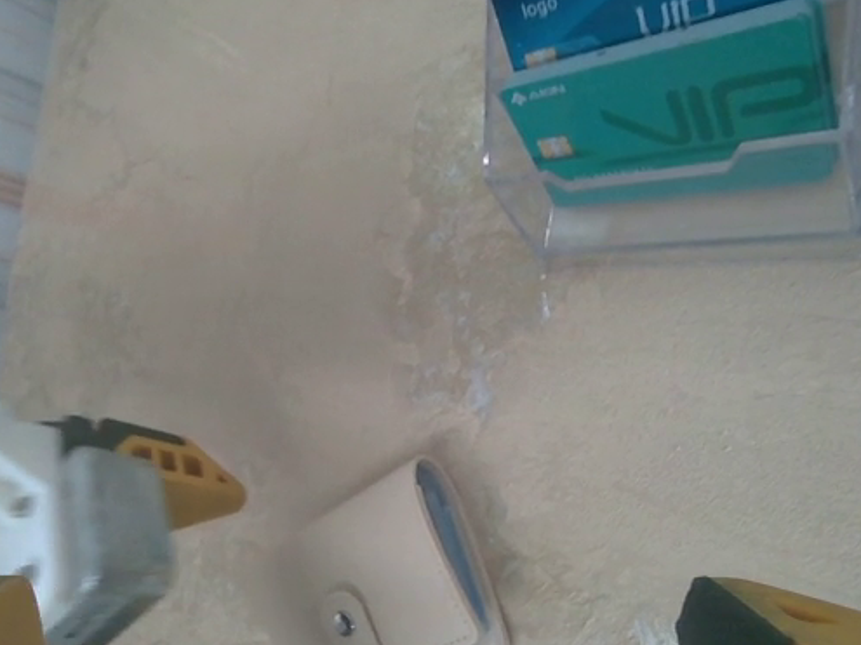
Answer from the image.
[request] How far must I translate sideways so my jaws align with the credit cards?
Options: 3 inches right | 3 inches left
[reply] 3 inches right
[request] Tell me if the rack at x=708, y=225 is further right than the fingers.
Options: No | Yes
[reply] Yes
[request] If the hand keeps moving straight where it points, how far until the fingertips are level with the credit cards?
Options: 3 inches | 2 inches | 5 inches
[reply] 5 inches
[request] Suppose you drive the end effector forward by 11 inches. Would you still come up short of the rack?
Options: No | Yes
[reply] No
